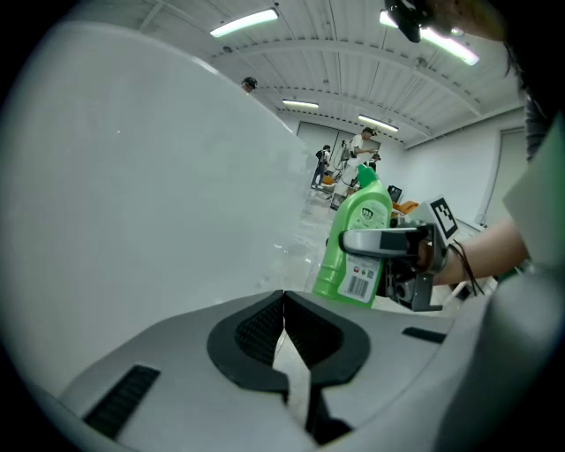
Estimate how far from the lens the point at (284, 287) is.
23.1 in
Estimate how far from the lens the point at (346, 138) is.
175.2 in
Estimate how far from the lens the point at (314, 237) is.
43.8 in
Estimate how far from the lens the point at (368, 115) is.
121.0 in
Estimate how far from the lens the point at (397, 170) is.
155.7 in
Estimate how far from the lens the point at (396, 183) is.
159.2 in
